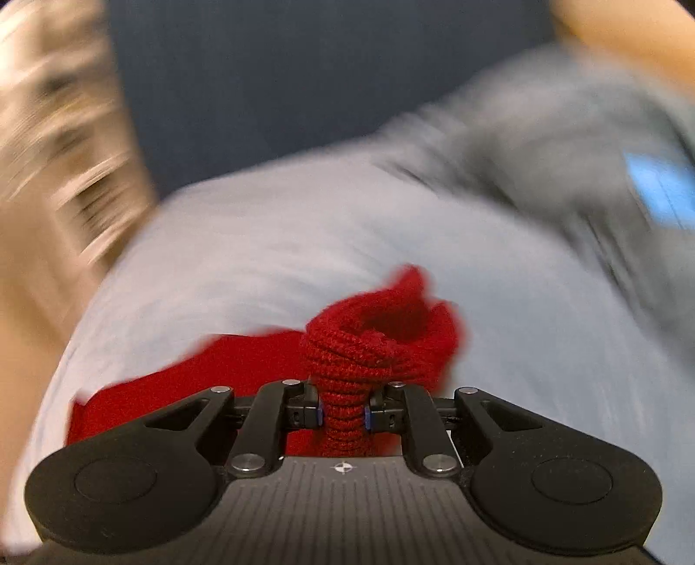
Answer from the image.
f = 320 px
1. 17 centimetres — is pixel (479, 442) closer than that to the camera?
yes
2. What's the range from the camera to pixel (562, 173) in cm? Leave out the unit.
47.3
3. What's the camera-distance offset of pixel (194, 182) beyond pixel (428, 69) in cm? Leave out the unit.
16.6
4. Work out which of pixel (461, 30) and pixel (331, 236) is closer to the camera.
pixel (331, 236)
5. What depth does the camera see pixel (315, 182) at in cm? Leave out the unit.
102.1
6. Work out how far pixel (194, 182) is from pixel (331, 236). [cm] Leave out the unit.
87.3
